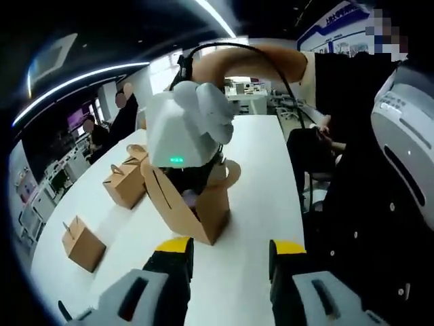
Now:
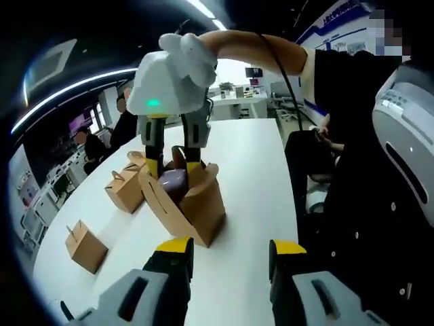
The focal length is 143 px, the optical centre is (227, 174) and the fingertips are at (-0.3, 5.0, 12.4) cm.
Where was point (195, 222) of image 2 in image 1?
[203, 219]
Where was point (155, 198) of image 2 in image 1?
[160, 192]
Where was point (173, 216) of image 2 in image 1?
[178, 211]
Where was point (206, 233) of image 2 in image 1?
[211, 231]
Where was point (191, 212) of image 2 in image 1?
[200, 210]
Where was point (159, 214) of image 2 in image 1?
[161, 210]
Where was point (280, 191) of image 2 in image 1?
[284, 188]
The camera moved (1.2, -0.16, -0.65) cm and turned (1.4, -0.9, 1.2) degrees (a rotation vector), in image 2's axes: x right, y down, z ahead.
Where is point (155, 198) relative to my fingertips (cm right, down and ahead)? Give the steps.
Same point in image 1: (160, 192)
Lens distortion: small
With the camera's turn undone = (160, 192) rotated by (-1.4, 0.9, -1.2) degrees = (163, 197)
Disparity in x = 163 − 155 = 8 px, too small to triangulate
Estimated depth ≈ 20.0 cm
Right of the camera ≈ -11.1 cm
Down from the camera ≈ 3.7 cm
Offset = (right, down, depth) − fingertips = (-11.1, 3.7, 20.0) − (-0.3, 5.0, 12.4) = (-10.8, -1.3, 7.6) cm
Between the fingers? no
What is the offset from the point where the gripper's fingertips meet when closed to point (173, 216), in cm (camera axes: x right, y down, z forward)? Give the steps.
Same point in image 1: (178, 211)
Lens distortion: small
With the camera's turn undone = (178, 211) rotated by (-1.4, 0.9, -1.2) degrees = (181, 216)
Disparity in x = 181 − 173 = 8 px, too small to triangulate
Estimated depth ≈ 20.7 cm
Right of the camera ≈ -8.5 cm
Down from the camera ≈ 6.5 cm
Offset = (right, down, depth) − fingertips = (-8.5, 6.5, 20.7) − (-0.3, 5.0, 12.4) = (-8.2, 1.5, 8.3) cm
Between the fingers? no
